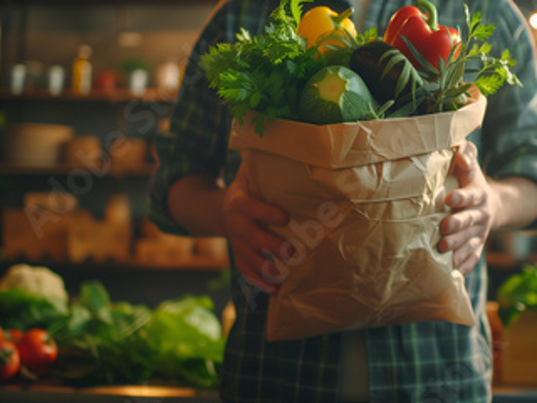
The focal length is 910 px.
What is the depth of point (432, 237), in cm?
119.5
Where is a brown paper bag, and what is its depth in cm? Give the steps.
Position in the image: (361, 219)
Edges: (358, 326), (361, 125)
Size in the image = sqrt((361 - 358)**2 + (326 - 125)**2) = 201 px
Physical size ~ 26.0 cm
Depth = focal length * physical size / size in the image = 910 * 26.0 / 201 = 117.7 cm
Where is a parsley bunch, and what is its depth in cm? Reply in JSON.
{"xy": [265, 64], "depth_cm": 115.6}
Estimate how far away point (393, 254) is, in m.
1.166
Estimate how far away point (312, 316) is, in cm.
121.3
